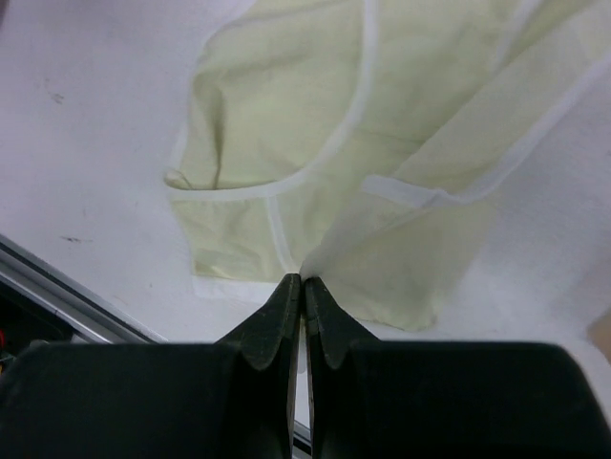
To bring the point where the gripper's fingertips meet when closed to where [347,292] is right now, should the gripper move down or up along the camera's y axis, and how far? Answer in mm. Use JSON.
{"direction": "down", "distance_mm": 23}

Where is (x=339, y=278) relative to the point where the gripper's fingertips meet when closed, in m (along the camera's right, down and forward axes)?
(0.026, 0.014, 0.096)

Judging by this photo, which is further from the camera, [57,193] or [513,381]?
[57,193]

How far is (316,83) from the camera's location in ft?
0.675

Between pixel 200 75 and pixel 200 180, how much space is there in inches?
2.54

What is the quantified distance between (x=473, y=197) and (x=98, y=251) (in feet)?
0.885

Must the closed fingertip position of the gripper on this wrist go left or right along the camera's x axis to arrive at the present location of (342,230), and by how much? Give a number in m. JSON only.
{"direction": "right", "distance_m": 0.027}

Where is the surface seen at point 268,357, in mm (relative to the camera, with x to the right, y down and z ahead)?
(-6, 23, 68)

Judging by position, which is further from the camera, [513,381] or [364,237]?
[364,237]

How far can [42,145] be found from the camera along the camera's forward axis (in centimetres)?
26.5

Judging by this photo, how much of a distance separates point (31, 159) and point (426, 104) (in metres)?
0.274

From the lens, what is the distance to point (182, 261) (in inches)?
10.83

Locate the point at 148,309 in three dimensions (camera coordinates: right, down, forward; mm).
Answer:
(-125, 65, 302)

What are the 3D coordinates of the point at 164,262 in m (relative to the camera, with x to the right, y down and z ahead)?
(-0.103, 0.025, 0.279)

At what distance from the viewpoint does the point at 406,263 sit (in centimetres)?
23.3

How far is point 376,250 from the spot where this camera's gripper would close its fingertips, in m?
0.097

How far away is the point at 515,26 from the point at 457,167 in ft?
0.231

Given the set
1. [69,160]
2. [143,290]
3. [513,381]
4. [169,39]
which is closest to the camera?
[513,381]

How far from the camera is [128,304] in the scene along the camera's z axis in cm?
30.6

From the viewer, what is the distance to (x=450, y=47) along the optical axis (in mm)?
184

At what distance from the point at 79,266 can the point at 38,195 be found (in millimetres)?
62

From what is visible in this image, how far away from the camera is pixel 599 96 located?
0.177 m

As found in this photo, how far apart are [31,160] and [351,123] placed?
235 millimetres

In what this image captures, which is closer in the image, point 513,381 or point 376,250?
point 513,381

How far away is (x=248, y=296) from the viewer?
0.894 feet

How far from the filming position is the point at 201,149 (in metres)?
0.237

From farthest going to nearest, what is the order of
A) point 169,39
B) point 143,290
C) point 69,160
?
point 143,290
point 69,160
point 169,39
